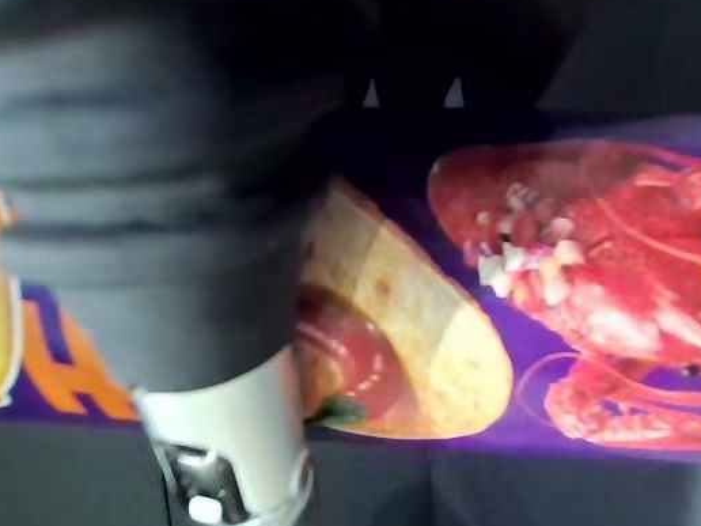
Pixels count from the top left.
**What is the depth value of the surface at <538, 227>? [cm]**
Approximately 7.3 centimeters

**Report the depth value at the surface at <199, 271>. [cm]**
Approximately 5.3 centimeters

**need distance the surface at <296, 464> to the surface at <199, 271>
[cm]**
Approximately 4.4 centimeters

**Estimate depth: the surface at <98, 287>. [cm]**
Approximately 5.3 centimeters

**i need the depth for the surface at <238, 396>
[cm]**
Approximately 6.3 centimeters

